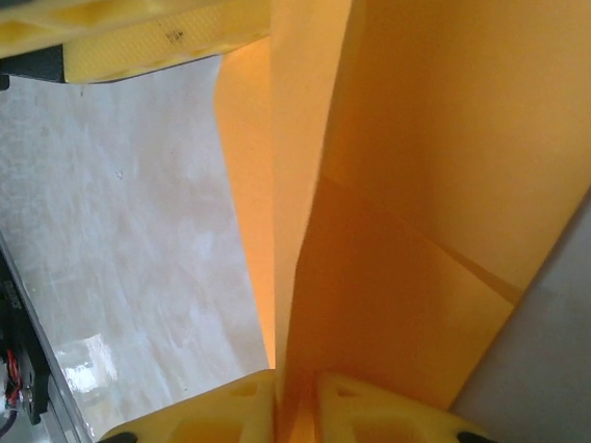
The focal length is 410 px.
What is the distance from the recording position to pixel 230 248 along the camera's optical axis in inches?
4.80

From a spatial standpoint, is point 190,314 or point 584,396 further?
point 190,314

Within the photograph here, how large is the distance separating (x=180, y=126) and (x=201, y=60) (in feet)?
0.076

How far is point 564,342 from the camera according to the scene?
0.199 ft

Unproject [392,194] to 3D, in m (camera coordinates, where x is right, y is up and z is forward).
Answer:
(0.019, 0.005, 0.079)

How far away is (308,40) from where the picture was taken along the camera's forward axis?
8.7 centimetres

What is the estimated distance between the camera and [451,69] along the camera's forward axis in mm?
69

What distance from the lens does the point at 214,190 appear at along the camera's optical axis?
0.125m

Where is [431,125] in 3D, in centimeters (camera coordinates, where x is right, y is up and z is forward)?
(2.4, 1.7, 7.3)

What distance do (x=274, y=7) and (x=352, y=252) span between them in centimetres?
5.6

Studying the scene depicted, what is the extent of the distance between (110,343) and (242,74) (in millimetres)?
159

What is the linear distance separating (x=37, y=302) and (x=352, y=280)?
0.315 metres

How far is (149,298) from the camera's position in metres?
0.166

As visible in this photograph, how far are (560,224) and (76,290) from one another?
247 millimetres

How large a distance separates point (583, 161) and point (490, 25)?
1.01 inches

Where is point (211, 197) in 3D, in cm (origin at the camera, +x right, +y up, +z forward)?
(-2.6, 0.7, 12.7)

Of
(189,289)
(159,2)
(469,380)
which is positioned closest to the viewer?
(159,2)

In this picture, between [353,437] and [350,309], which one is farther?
[350,309]

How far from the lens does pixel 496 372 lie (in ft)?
0.224

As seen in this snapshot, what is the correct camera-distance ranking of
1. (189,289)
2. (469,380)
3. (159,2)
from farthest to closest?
(189,289) > (469,380) > (159,2)

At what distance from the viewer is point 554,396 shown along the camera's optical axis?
2.45 inches

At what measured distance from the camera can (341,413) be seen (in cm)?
6.9
